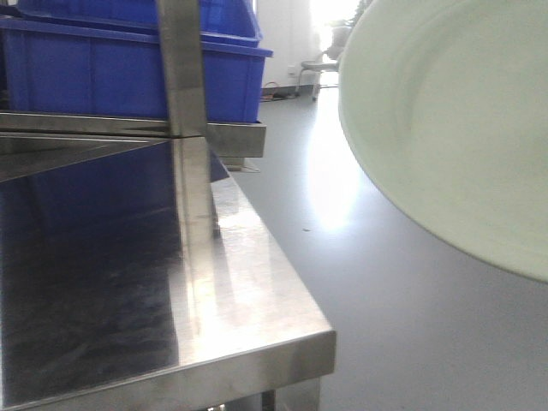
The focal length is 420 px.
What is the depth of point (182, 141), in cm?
76.5
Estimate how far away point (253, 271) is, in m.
0.357
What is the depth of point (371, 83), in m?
0.250
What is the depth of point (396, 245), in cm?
197.0
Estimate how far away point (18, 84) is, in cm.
73.5
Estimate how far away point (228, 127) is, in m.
0.847
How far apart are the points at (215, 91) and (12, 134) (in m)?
0.364
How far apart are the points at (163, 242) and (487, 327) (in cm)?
135.0
